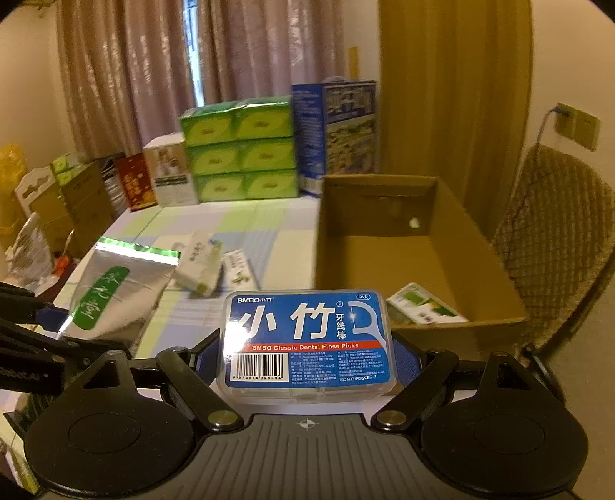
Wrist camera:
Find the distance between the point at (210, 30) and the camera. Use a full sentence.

Seen from the camera, the point at (210, 30) lies at a depth of 1067 millimetres.

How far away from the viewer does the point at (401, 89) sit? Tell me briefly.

The point at (401, 89) sits 626 millimetres from the camera.

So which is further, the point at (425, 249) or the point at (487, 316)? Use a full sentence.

Between the point at (425, 249) and the point at (487, 316), the object deeper in the scene is the point at (425, 249).

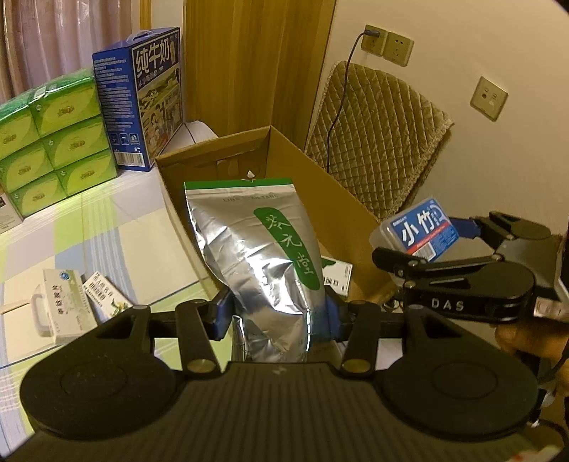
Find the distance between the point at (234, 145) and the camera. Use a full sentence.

Seen from the camera, the point at (234, 145) lies at a depth of 423 millimetres.

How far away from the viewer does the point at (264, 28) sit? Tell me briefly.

The point at (264, 28) sits 588 millimetres from the camera.

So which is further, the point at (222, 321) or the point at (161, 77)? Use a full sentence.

Between the point at (222, 321) and the point at (161, 77), the object deeper in the scene is the point at (161, 77).

